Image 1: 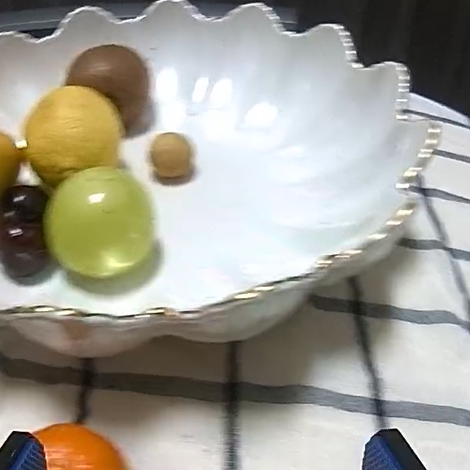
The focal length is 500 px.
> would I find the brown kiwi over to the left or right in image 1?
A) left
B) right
A
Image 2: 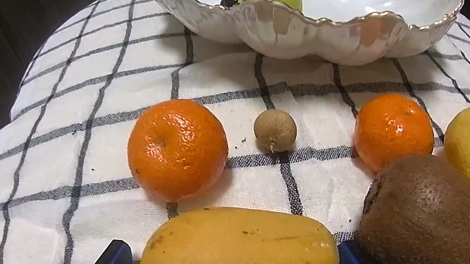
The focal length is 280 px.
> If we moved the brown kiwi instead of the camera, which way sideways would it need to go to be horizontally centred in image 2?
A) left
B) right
A
